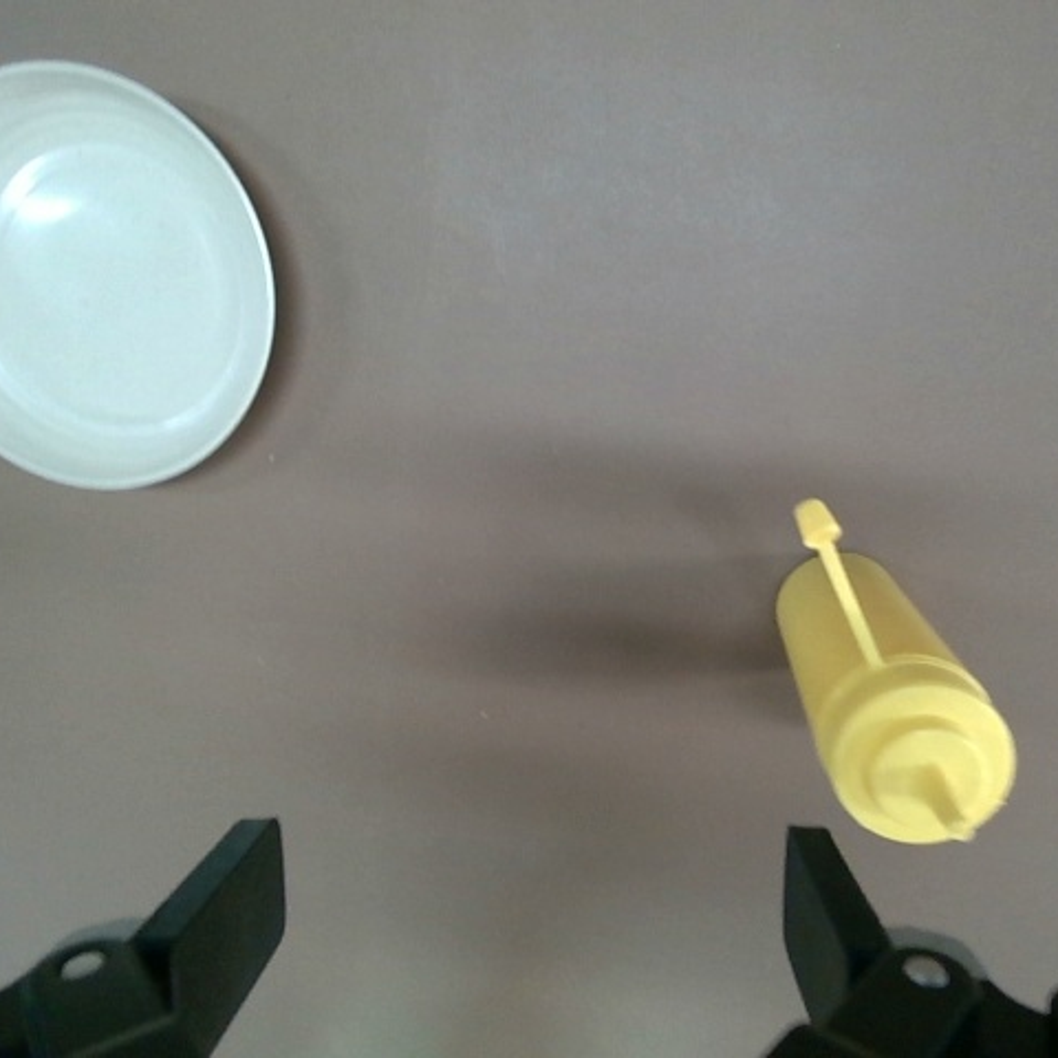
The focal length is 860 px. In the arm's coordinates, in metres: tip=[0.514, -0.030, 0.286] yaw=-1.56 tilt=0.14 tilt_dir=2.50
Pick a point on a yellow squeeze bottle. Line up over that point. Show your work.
Yellow squeeze bottle: pixel (913, 739)
Going straight down, the gripper lands at: (619, 521)
Offset right in the image ≈ 0.106 m
Offset up in the image ≈ -0.036 m
Image right, in the arm's axes = (cos(yaw), sin(yaw)) = (cos(-1.56), sin(-1.56)) = (0.011, -1.000)
Image up, in the arm's axes = (-sin(yaw), cos(yaw)) = (1.000, 0.011)
Move = offset right * image right + offset up * image up = 0.106 * (0.011, -1.000) + (-0.036) * (1.000, 0.011) = (-0.035, -0.106) m
New position = tip + move = (0.514, -0.030) + (-0.035, -0.106) = (0.479, -0.136) m
Distance to move = sqrt((-0.035)^2 + (-0.106)^2) = 0.112 m
Lined up to begin with (within 0.02 m)? 0.112 >= 0.02, so no
